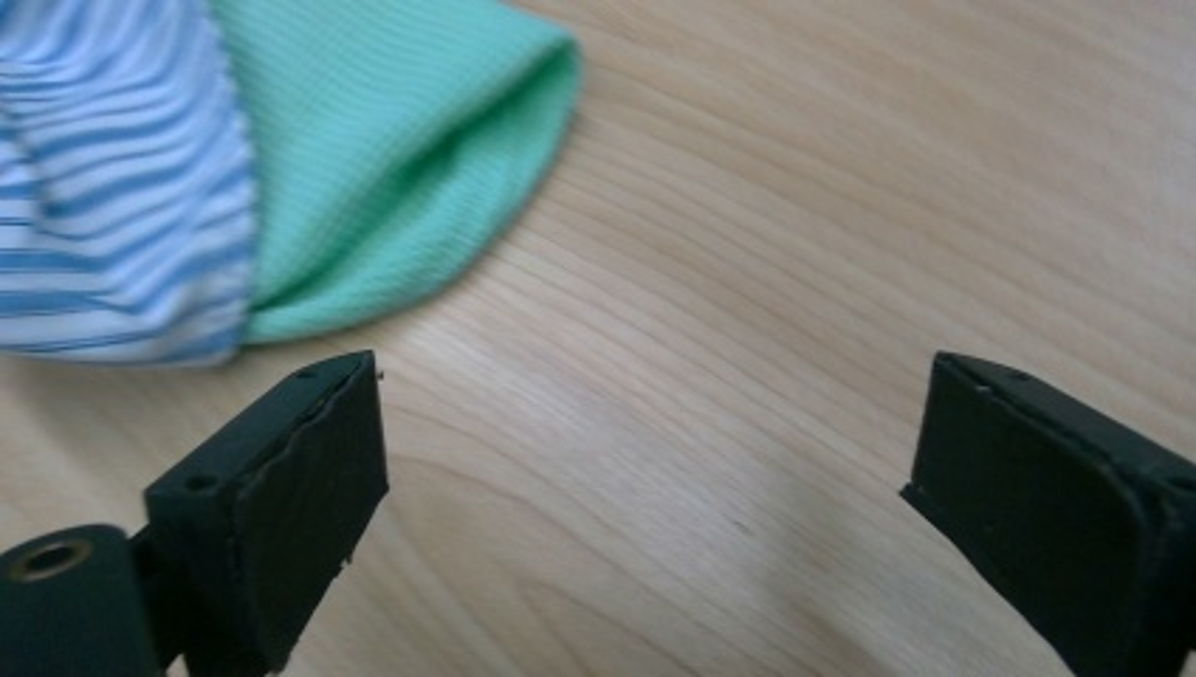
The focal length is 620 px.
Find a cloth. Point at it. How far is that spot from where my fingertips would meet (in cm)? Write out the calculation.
Where the fingertips would meet: pixel (645, 373), depth ≈ 11.2 cm
Cloth: pixel (382, 128), depth ≈ 13.9 cm
Forward = object depth − fingertip depth = 13.9 − 11.2 = 2.7 cm
Right of the fingertips ≈ -5.8 cm
Down from the fingertips ≈ -5.4 cm
Straight-line distance = √(forward² + right² + down²) = √(2.7² + (-5.8)² + (-5.4)²) = 8.4 cm
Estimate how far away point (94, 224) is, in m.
0.133
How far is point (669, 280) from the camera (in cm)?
14.3
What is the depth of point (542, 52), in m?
0.144
